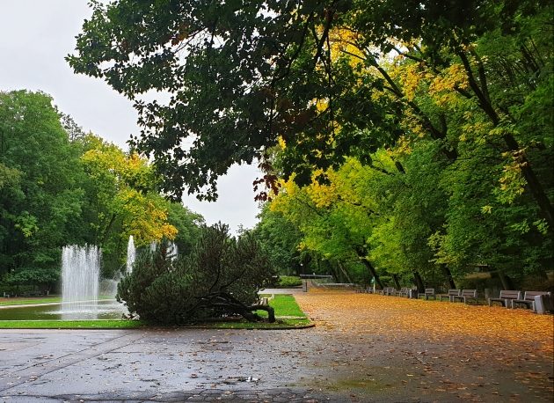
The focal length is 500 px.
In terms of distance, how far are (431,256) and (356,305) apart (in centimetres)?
503

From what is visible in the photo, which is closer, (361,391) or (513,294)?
(361,391)

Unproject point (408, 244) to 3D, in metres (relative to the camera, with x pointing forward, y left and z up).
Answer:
(25.88, -6.78, -2.20)

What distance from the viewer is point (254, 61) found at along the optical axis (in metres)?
7.60

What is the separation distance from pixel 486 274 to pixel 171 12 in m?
27.6

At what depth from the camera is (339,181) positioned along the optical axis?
3412cm

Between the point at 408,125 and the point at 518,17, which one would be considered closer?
the point at 518,17

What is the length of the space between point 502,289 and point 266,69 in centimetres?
2161

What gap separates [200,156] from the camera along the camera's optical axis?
845cm

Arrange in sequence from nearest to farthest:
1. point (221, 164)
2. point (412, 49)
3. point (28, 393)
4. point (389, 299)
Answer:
point (28, 393) → point (221, 164) → point (412, 49) → point (389, 299)

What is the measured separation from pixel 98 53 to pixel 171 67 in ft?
4.04

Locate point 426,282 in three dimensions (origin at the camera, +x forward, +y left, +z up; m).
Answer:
(34.16, -10.14, -5.54)

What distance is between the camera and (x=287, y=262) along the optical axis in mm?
68750

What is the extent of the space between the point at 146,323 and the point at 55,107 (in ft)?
136

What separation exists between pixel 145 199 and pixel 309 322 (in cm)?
3557

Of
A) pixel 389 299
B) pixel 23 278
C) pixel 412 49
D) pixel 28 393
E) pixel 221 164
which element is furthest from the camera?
pixel 23 278

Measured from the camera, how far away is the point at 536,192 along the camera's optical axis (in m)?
11.2

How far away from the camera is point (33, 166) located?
147 ft

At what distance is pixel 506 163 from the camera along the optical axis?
15.7 metres

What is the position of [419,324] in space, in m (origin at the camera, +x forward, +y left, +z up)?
(15.12, -4.30, -3.70)

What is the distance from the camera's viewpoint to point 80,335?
13297 millimetres

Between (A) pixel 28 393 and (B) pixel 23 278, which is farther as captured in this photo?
(B) pixel 23 278

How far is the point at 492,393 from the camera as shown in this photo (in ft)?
20.7
